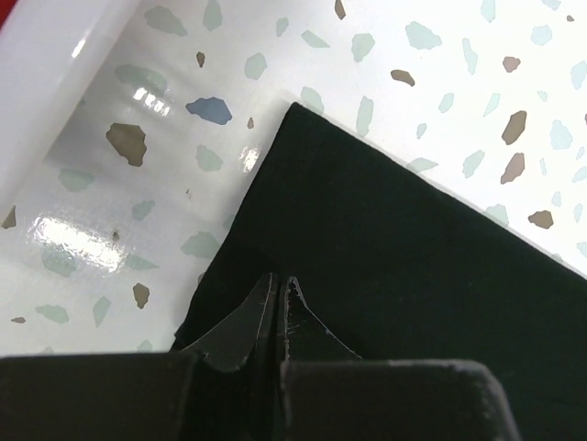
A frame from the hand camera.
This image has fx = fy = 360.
Q: How far away does pixel (354, 38) sit from the point where this was shot in inches?
A: I'd say 6.7 inches.
Q: I'd like the distance from the camera to pixel (400, 107). [inches]
A: 7.2 inches, roughly.
Q: Distance between pixel (37, 302) and pixel (427, 42) please
[inches]
A: 8.8 inches or so.
Q: Can you tell how far pixel (258, 118) is from the camera in inches?
A: Around 6.6 inches.
